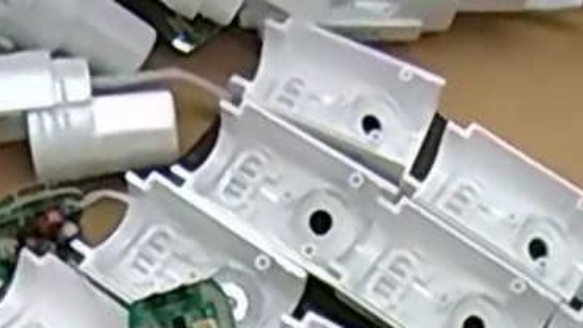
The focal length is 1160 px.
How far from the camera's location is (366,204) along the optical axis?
338 mm

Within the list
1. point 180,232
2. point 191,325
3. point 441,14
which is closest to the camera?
point 191,325

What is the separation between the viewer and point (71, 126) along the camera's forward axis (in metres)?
0.342

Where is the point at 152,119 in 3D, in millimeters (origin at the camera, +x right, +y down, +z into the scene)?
(-42, -13, 348)

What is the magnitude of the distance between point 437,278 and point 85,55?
125mm

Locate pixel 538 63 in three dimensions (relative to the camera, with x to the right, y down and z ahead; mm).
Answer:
(84, -34, 396)

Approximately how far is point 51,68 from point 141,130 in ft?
0.104

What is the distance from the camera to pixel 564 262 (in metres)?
0.342

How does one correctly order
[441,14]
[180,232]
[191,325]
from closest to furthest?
[191,325], [180,232], [441,14]

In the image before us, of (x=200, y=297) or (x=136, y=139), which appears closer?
(x=200, y=297)

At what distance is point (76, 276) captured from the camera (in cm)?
32.3

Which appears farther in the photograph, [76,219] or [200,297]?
[76,219]

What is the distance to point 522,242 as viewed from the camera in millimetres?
336

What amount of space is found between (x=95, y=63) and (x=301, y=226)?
0.263 ft

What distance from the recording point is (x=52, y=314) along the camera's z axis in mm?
328

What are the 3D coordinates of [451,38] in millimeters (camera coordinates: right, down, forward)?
(54, -42, 393)

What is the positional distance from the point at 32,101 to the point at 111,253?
1.95 inches

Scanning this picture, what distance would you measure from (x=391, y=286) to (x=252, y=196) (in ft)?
0.164

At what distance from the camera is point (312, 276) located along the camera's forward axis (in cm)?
32.2

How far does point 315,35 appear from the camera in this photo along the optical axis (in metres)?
0.361

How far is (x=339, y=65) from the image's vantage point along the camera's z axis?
364mm
